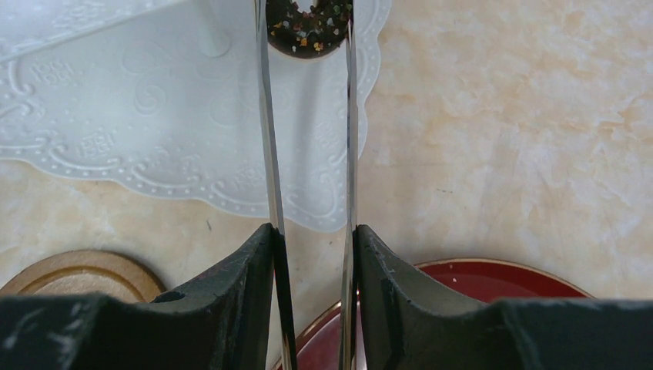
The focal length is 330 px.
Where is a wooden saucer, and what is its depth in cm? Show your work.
Position in the image: (80, 271)
Edges: (22, 271), (158, 279)
Size in the image = √((158 − 22)² + (279 − 271)²) = 136 px
True size ≈ 7.8 cm
Depth = focal length × true size ÷ size in the image = 330 × 7.8 ÷ 136 = 18.9 cm
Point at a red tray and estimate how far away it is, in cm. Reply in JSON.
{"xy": [488, 279], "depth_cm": 23.0}
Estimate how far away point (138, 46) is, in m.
0.24
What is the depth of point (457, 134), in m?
0.26
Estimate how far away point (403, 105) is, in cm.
26.0
